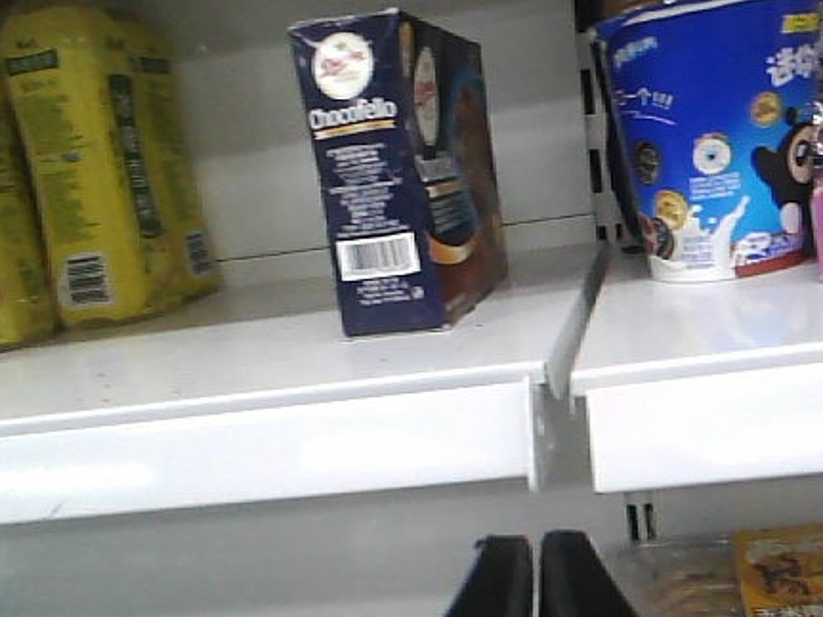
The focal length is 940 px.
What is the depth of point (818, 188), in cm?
33.8
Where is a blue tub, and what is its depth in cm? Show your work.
Position in the image: (720, 132)
Endpoints: (621, 144), (817, 124)
Size in pixels = √((817 - 621)² + (144 - 124)²) = 197 px
True size ≈ 7.8 cm
Distance = focal length · true size / size in pixels = 940 · 7.8 / 197 = 37.2 cm
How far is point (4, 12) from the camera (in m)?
0.521
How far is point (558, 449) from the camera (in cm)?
28.9
